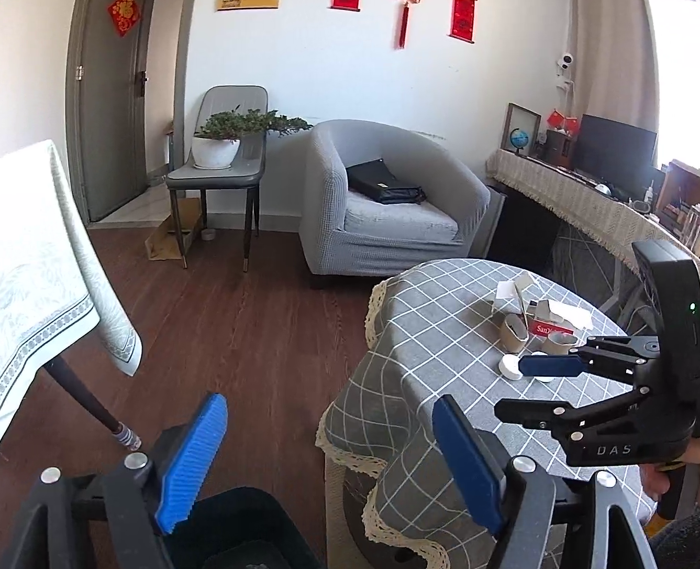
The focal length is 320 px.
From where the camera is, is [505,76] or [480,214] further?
[505,76]

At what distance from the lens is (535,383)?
0.30 m

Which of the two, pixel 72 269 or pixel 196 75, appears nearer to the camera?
pixel 72 269

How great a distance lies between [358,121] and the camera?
1.47 m

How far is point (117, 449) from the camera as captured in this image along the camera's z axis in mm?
582

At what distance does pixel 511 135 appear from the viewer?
1568 millimetres

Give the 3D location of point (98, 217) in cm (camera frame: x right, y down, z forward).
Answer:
(-178.6, -53.3, 175.8)

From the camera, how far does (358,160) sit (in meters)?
1.50

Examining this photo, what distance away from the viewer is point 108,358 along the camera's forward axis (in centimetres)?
82.5

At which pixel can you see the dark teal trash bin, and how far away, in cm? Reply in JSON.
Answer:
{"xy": [246, 567], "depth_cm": 41.6}

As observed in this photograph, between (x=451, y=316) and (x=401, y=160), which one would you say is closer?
(x=451, y=316)

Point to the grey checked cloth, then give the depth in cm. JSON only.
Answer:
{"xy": [435, 383], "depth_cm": 28.4}

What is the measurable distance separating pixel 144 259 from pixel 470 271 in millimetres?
1505

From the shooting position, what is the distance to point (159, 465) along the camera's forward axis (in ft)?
0.23

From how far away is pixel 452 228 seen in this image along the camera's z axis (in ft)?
4.13

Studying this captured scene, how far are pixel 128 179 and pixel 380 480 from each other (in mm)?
2711

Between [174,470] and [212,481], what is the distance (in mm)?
712

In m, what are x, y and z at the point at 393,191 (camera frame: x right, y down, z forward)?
(0.185, -0.391, 1.309)

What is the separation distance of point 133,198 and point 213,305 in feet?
5.88
